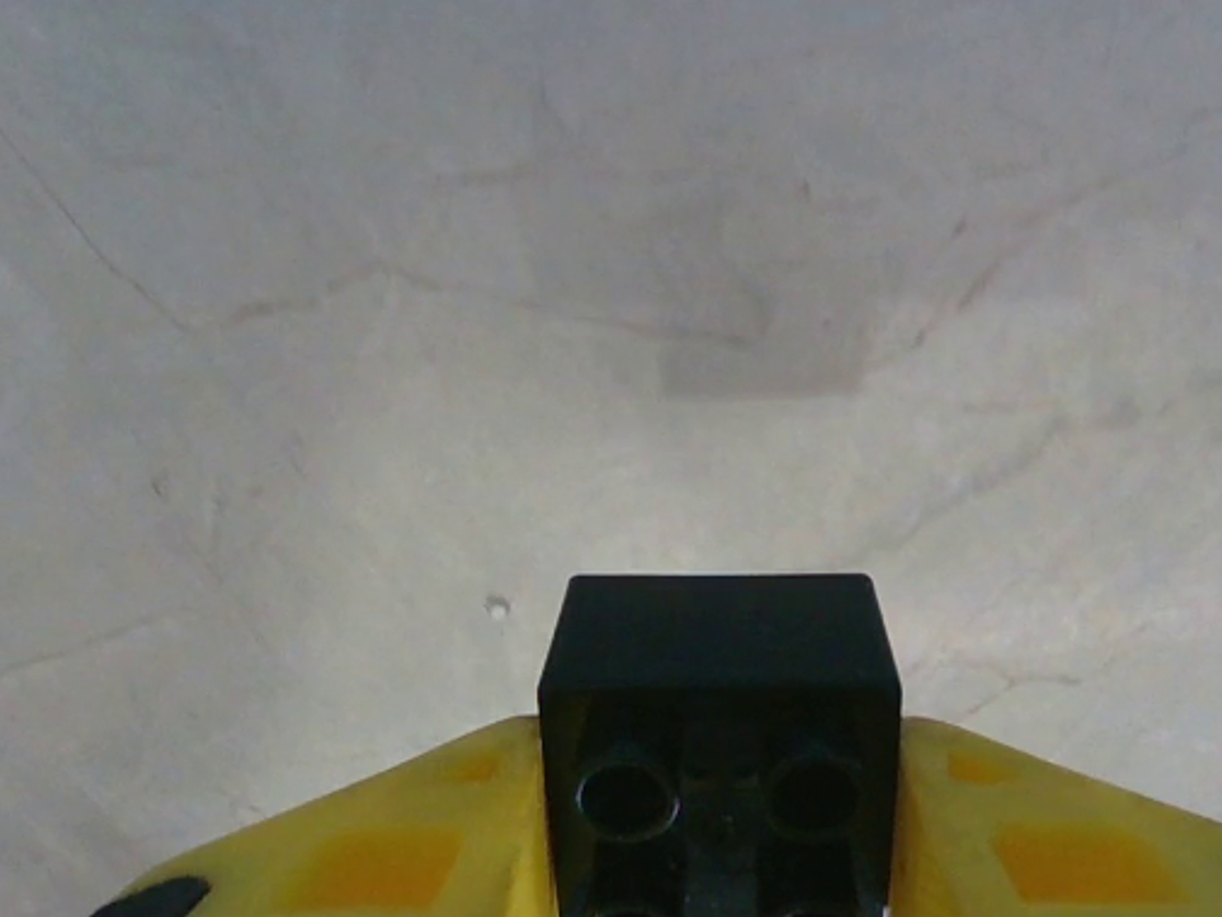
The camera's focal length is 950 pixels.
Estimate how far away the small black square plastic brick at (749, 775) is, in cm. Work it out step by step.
Real span: about 3.0 cm
Edge pixels: (545, 775), (896, 775)
Apparent span = 896 - 545 = 351 px
Depth = focal length * real span / apparent span = 950 * 3.0 / 351 = 8.1 cm
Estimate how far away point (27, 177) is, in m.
0.149
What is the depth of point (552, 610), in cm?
16.5
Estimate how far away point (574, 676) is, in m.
0.083
